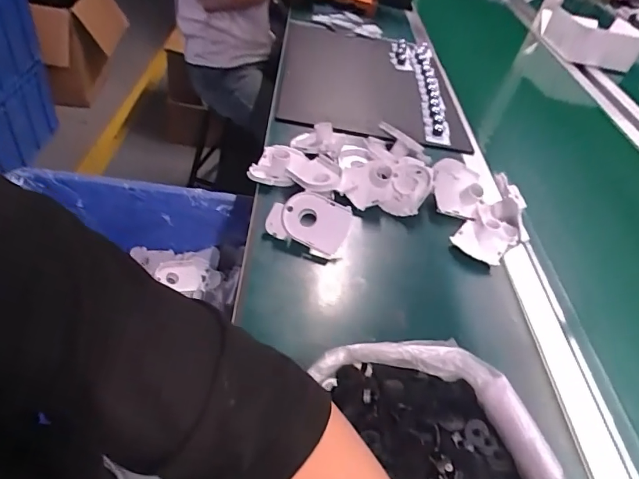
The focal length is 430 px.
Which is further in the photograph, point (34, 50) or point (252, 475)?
point (34, 50)

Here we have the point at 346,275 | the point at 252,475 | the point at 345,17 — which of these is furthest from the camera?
the point at 345,17

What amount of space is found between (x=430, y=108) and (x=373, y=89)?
31.1cm

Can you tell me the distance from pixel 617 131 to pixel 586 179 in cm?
16.9

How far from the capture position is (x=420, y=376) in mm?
372

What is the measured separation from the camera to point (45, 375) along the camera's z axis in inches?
7.28

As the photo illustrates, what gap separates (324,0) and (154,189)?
690 mm

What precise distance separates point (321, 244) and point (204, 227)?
377 millimetres

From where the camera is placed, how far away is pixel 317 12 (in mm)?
1135

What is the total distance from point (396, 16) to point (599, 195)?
2.657 ft

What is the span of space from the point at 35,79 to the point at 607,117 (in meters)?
1.720

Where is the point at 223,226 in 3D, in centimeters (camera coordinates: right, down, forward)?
(-18.7, -2.3, 83.8)

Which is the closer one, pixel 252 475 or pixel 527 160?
pixel 252 475

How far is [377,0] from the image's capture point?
1.176m

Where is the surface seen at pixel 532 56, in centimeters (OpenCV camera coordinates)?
(59.4, -50.9, 128.6)

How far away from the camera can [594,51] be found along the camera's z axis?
4.029ft

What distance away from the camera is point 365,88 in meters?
1.167

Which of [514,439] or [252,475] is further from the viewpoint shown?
[514,439]

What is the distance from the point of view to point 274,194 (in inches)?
24.63

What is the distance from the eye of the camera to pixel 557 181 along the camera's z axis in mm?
1410

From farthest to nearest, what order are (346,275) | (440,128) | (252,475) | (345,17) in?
1. (345,17)
2. (440,128)
3. (346,275)
4. (252,475)

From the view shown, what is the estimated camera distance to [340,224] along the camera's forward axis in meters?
0.544

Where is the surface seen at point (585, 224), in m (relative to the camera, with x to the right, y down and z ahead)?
(0.854, -0.042, 1.435)
